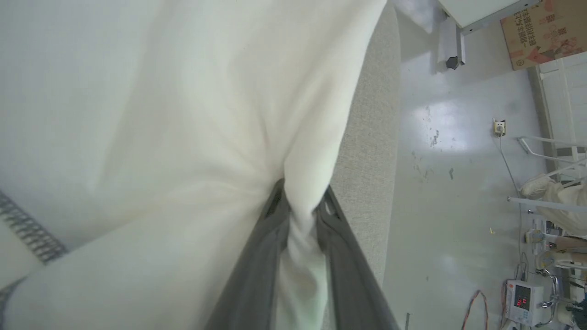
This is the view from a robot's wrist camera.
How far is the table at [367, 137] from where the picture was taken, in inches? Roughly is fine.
I'd say 9 in.
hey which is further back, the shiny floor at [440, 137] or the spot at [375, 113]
the shiny floor at [440, 137]
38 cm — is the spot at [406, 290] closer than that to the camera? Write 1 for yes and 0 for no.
0
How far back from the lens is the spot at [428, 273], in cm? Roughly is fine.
92 cm from the camera.
